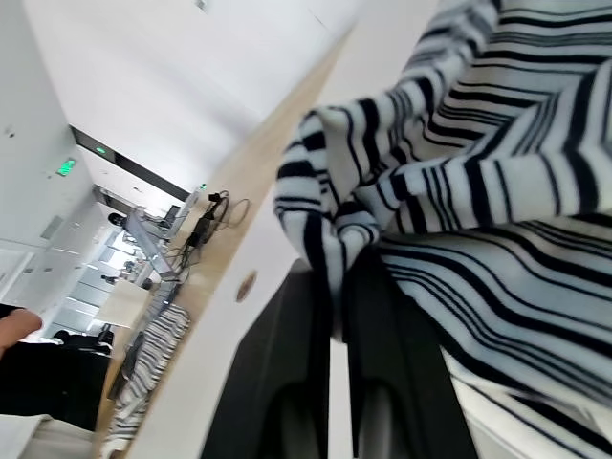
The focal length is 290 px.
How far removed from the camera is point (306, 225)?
71 millimetres

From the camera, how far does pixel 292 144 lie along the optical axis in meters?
0.08

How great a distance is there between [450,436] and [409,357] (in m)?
0.01

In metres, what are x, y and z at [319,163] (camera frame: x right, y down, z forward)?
(0.001, -0.021, 0.077)

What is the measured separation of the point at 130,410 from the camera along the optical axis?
20.77 inches

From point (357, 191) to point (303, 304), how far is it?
4.0 centimetres

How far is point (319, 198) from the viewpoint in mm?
75

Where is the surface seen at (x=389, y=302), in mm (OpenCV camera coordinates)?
(16, 13, 65)

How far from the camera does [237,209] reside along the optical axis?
748 mm

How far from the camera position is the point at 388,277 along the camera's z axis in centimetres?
7.1

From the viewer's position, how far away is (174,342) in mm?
536

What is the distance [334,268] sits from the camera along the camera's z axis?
7.1 cm

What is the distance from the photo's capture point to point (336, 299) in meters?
0.07

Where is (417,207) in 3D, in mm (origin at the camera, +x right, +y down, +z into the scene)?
(31, -11, 89)

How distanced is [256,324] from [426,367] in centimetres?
3.6
